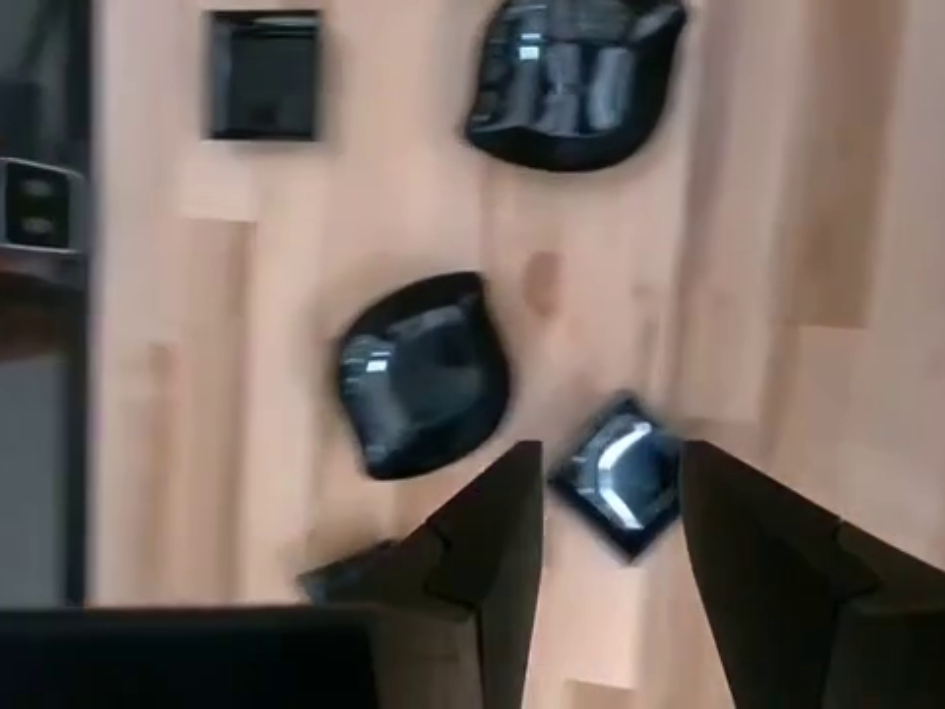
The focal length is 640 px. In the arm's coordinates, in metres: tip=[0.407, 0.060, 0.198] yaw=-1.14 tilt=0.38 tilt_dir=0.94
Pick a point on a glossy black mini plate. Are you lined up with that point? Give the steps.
Glossy black mini plate: pixel (615, 475)
Where the gripper would land: (663, 379)
Error right in the picture ≈ -0.023 m
Error up in the picture ≈ -0.048 m
Picture right, in the arm's axes = (cos(yaw), sin(yaw)) = (cos(-1.14), sin(-1.14)) = (0.418, -0.909)
Picture up, in the arm's axes = (-sin(yaw), cos(yaw)) = (0.909, 0.418)
Move = error right × picture right + error up × picture up = -0.023 × (0.418, -0.909) + (-0.048) × (0.909, 0.418) = (-0.053, 0.001) m
New position = tip + move = (0.407, 0.060) + (-0.053, 0.001) = (0.354, 0.061) m
Distance to move = √((-0.053)² + 0.001²) = 0.053 m
Lined up (within 0.02 m)? 0.053 ≥ 0.02, so no
